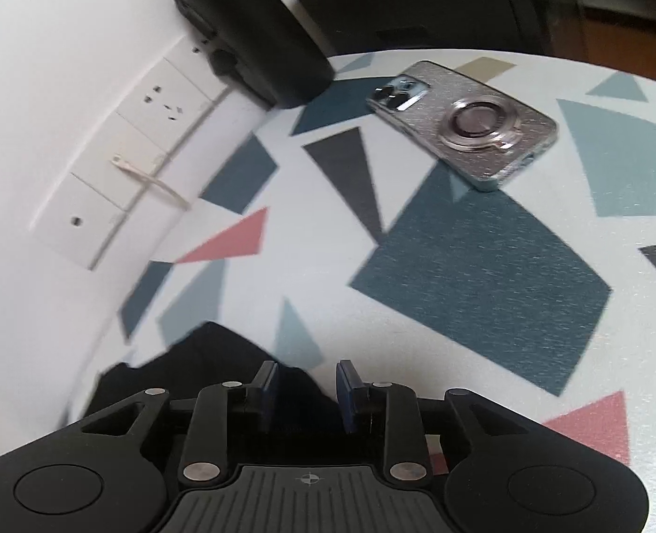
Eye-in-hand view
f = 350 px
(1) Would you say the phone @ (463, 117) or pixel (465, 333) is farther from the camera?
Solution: the phone @ (463, 117)
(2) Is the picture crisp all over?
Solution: No, it's somewhat soft and grainy.
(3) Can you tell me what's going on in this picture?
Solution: A dark gripper is in front of a white surface patterned with colourful geometric shapes, where a phone in a glittery case lies near a black object and some black material, beside a wall with white socket plates.
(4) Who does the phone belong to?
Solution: The photo can't tell me that.
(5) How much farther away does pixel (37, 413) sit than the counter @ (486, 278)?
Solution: 160 mm
